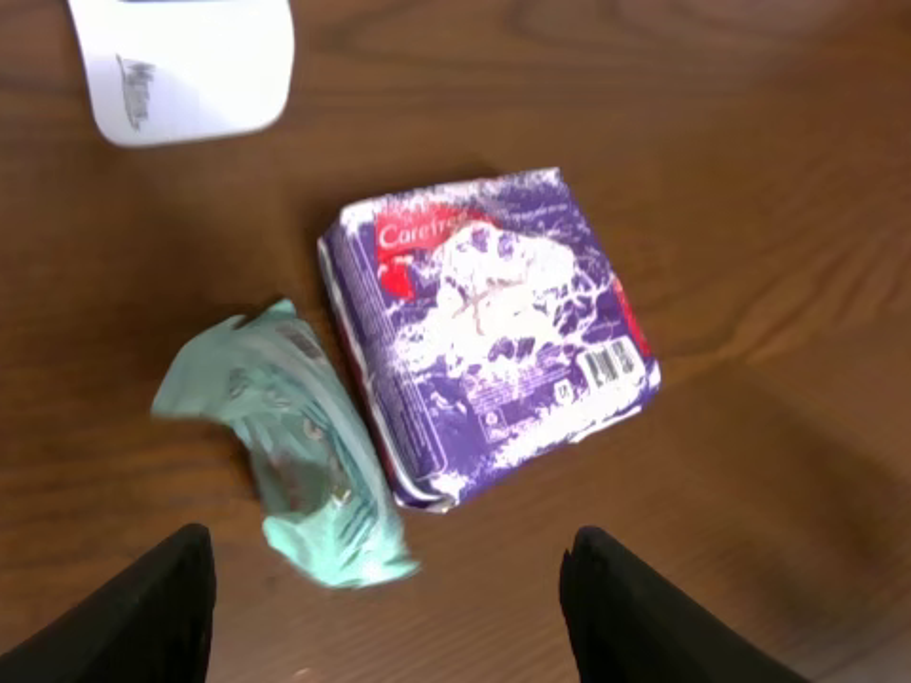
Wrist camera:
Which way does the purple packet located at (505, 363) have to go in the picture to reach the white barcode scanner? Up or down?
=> up
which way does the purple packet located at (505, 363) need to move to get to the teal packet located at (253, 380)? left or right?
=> left
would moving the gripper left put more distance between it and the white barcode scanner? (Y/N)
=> N
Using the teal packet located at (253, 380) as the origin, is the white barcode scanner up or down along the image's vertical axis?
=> up
